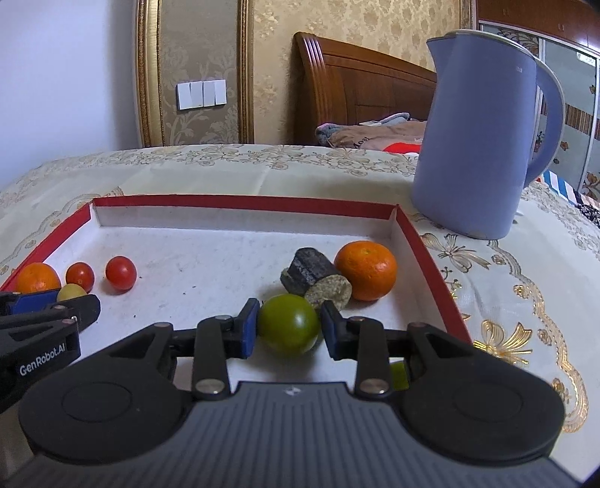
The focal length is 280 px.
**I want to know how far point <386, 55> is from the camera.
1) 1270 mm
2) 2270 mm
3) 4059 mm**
1

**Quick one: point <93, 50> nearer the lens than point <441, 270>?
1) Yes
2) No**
2

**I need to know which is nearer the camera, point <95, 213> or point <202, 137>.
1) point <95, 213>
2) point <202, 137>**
1

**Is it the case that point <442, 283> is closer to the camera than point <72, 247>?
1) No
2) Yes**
2

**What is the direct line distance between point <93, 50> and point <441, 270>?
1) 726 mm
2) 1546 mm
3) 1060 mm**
3

